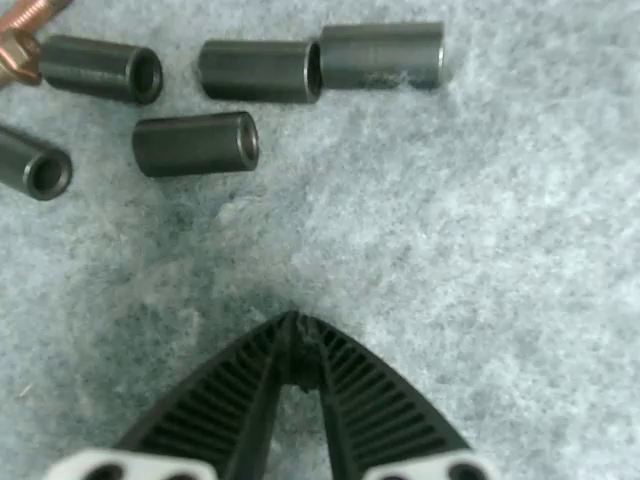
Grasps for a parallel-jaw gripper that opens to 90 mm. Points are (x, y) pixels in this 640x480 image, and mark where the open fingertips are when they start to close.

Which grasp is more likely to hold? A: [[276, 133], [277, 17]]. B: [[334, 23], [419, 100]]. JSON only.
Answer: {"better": "A", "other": "slips"}

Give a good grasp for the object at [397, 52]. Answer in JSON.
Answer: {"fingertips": [[190, 50], [466, 93]]}

